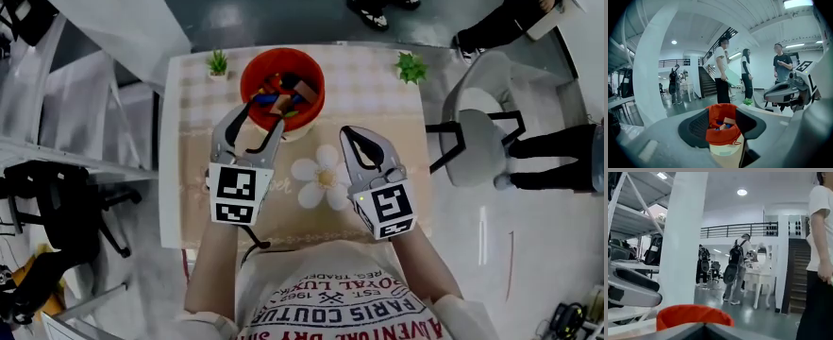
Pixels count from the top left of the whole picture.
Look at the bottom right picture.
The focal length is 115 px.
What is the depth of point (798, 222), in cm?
517.2
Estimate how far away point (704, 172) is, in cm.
99.2
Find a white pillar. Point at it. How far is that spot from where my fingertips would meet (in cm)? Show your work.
Where the fingertips would meet: at (699, 320), depth ~ 10.7 cm
White pillar: at (688, 242), depth ~ 95.1 cm
Ahead = object depth - fingertip depth = 95.1 - 10.7 = 84.4 cm
Right of the fingertips ~ -14.0 cm
Down from the fingertips ~ -25.5 cm
Distance = sqrt(ahead**2 + right**2 + down**2) = sqrt(84.4**2 + (-14.0)**2 + (-25.5)**2) = 89.3 cm
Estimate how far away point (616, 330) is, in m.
0.374
